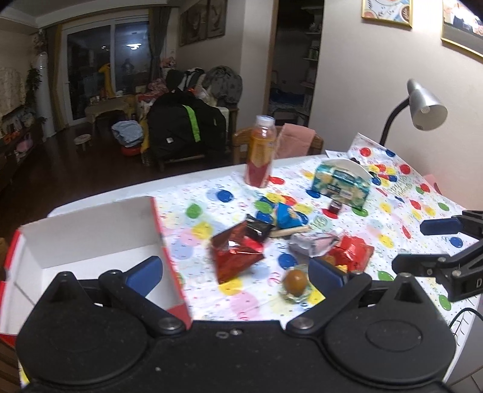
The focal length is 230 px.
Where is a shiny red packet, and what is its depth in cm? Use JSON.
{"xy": [234, 257], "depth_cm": 35.5}
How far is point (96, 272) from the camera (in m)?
0.34
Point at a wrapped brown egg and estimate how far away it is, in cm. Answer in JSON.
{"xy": [296, 281], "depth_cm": 33.8}
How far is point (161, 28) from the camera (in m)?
3.30
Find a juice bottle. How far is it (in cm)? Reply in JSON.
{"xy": [261, 151], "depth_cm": 54.6}
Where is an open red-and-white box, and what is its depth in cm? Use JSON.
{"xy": [91, 236], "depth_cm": 34.3}
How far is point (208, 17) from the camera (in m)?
2.15
